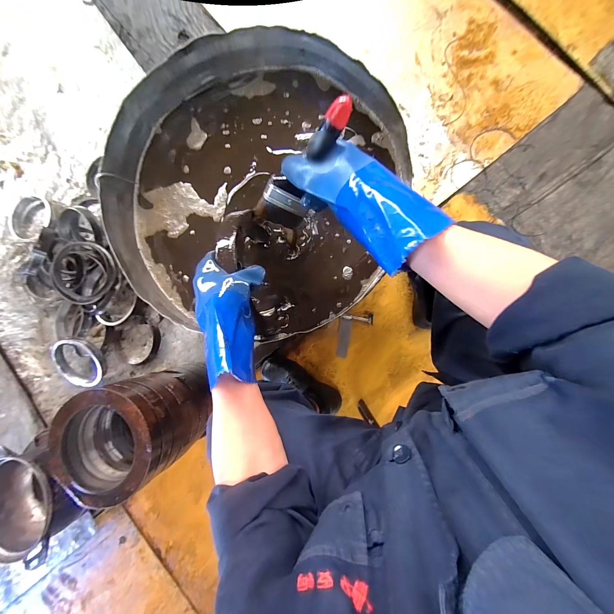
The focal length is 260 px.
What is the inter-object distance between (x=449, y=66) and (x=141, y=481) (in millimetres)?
1383

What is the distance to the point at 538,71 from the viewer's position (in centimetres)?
79.6

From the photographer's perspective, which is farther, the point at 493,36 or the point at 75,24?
the point at 75,24

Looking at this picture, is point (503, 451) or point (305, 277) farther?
point (305, 277)

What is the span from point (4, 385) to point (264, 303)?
44.63 inches

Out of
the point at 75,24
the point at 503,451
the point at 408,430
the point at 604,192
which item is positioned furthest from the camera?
the point at 75,24

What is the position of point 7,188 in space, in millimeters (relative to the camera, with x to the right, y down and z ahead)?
(-1090, -432, 959)

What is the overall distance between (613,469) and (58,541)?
1437 millimetres

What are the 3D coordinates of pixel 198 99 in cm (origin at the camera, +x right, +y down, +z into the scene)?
(-23.1, -43.9, 55.7)

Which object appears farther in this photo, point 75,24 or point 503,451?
point 75,24

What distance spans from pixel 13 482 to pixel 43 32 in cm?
153.2

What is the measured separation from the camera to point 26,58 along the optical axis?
993mm

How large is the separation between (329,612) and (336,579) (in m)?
0.02

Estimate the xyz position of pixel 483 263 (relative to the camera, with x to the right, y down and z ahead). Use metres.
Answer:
(0.168, -0.041, 0.251)

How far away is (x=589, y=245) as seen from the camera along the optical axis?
740mm

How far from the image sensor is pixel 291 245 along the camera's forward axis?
525 mm

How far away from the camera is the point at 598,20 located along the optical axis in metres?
0.78

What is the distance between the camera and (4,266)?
950 mm

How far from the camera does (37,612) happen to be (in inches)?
37.16

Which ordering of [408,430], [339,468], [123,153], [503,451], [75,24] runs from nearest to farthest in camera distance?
[503,451]
[408,430]
[339,468]
[123,153]
[75,24]

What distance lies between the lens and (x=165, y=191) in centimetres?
56.4

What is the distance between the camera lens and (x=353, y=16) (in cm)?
85.5

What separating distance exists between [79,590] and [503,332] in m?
1.53
